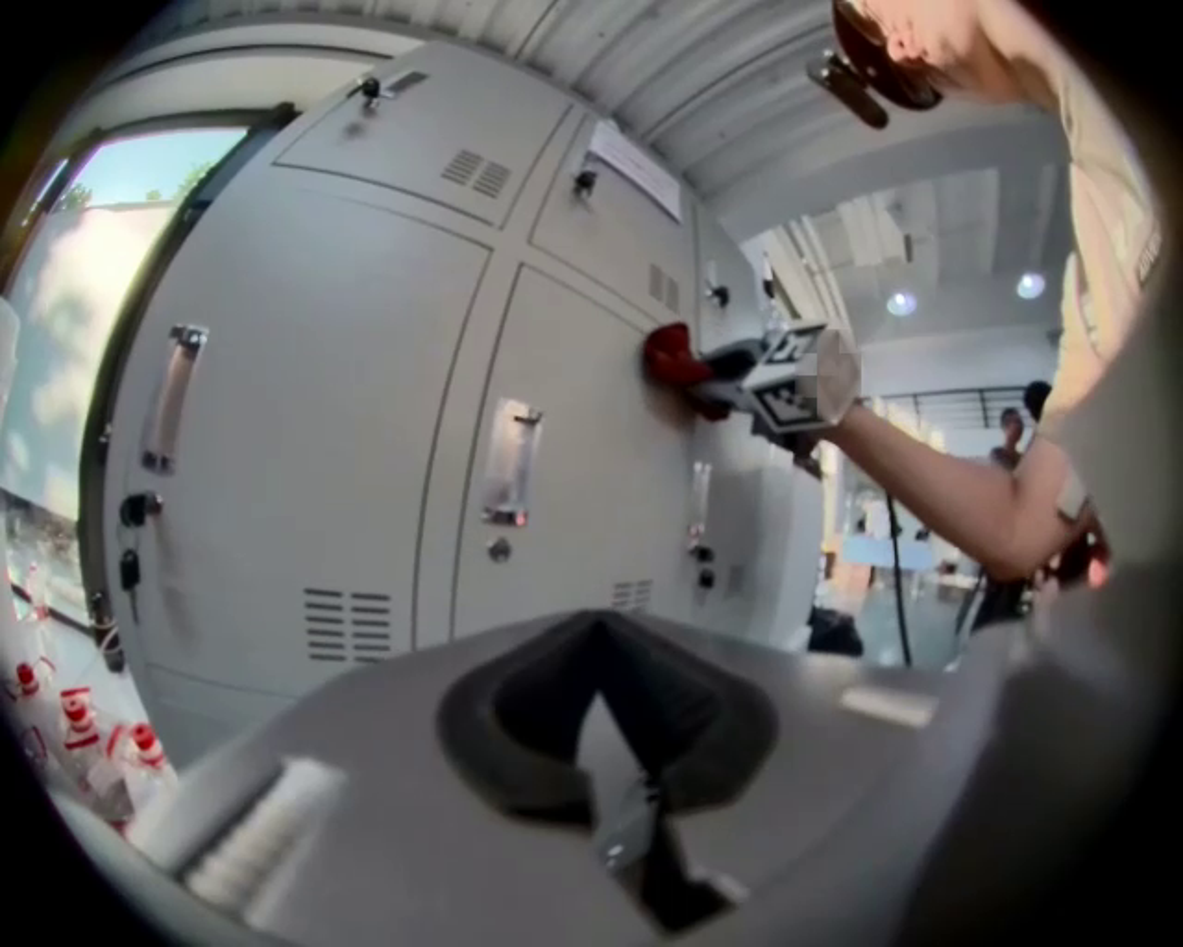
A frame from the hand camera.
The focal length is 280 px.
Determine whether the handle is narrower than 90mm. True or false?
True.
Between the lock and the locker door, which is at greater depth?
The locker door.
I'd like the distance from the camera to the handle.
Roughly 238mm.
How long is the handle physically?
Roughly 110mm.
